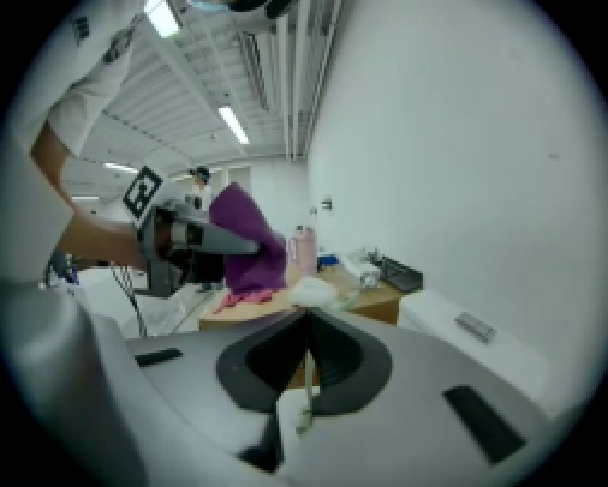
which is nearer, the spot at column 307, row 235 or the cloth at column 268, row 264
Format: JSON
{"value": "cloth at column 268, row 264"}

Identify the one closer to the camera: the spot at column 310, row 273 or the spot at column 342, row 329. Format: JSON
{"value": "spot at column 342, row 329"}

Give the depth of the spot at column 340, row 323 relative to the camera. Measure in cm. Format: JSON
{"value_cm": 7.9}

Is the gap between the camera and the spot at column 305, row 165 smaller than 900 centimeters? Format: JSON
{"value": true}

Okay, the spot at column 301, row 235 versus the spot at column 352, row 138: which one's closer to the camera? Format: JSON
{"value": "spot at column 301, row 235"}

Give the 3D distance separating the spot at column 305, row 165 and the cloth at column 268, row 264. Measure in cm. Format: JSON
{"value_cm": 459.8}

